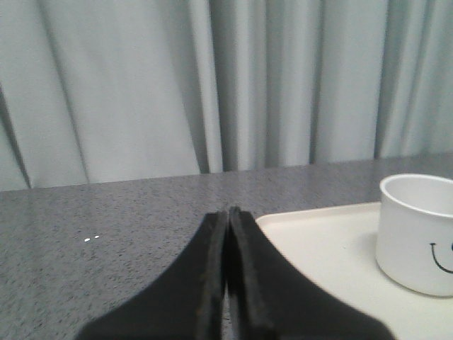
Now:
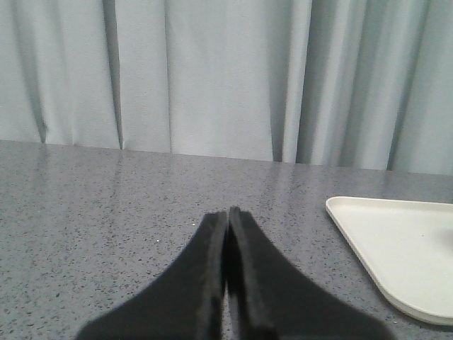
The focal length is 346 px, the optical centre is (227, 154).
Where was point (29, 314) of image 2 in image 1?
out of view
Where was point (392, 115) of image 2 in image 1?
[308, 111]
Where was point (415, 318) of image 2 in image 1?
out of view
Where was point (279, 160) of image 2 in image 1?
[207, 171]
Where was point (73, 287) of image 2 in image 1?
out of view
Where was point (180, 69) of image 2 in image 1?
[82, 92]
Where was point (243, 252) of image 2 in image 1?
on the gripper
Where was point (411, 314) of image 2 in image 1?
out of view
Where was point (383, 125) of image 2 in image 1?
[301, 122]
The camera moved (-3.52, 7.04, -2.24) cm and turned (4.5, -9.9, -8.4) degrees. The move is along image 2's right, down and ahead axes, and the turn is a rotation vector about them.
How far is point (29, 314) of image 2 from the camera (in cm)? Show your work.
Same point in image 1: out of view, so can't triangulate
Depth ~ 23.2 cm
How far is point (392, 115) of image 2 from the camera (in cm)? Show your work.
Same point in image 1: (308, 111)
Lens distortion: small
Corrected for the turn = (308, 111) rotated by (-4.5, 9.9, 8.4) degrees = (377, 154)
Disparity in y = 154 - 115 = 39 px
Pixels from centre = 154 - 154 = 0 px
Depth = (focal length * move down - pixels from centre * move ahead) / disparity = (346 * 7.04 - 0 * (-2.24)) / 39 = (2435.84 - 0) / 39 = 2435.84 / 39 = 62.5 cm
